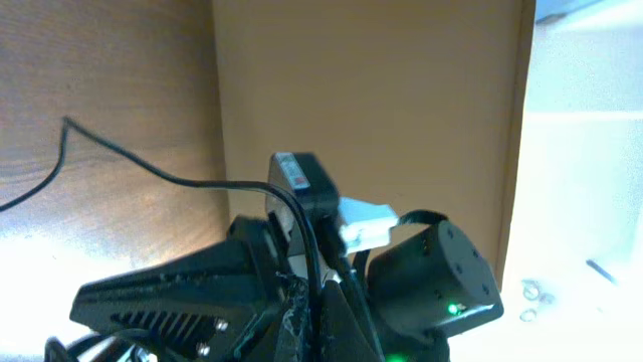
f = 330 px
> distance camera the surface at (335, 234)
Roughly 6.2in.
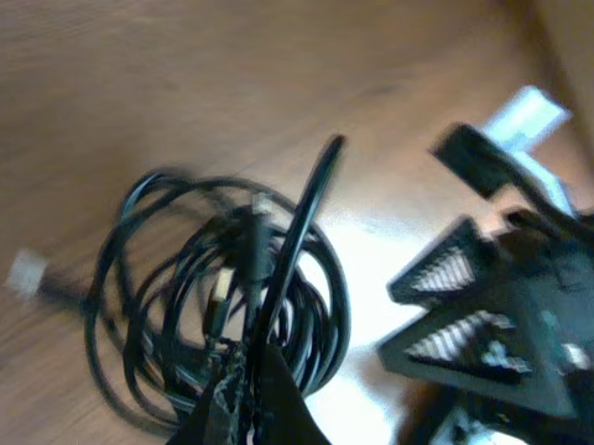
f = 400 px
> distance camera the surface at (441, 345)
Roughly 8.0in.
